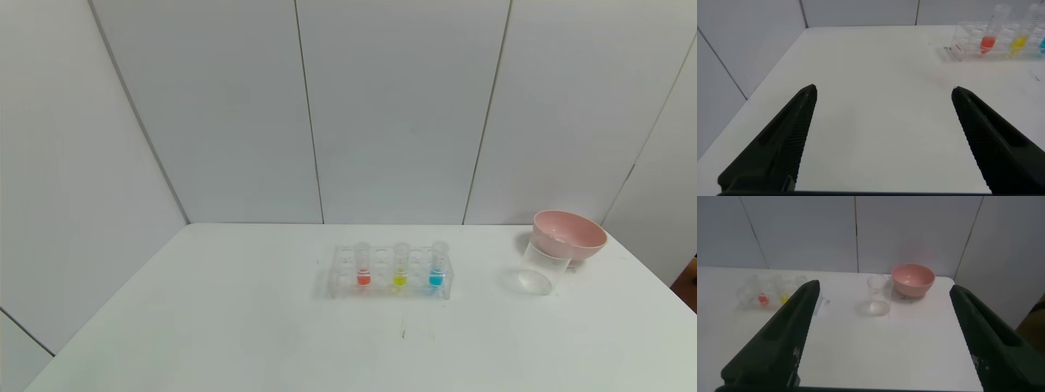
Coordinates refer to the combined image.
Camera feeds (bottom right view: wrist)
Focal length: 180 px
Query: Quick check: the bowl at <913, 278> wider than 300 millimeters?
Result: No
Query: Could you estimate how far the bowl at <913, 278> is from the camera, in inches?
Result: About 25.6 inches
